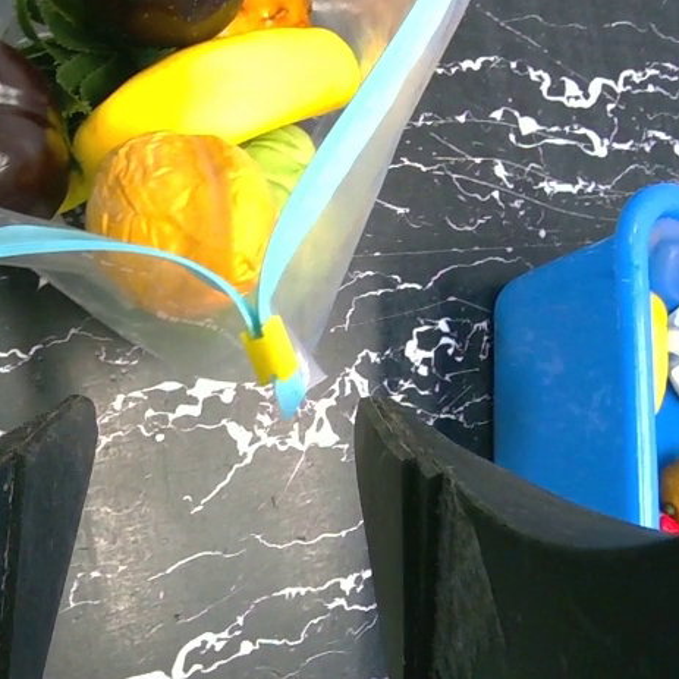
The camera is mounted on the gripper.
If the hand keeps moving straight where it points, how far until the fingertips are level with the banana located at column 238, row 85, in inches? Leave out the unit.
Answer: 4.7
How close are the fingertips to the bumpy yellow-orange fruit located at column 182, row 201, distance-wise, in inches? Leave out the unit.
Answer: 2.3
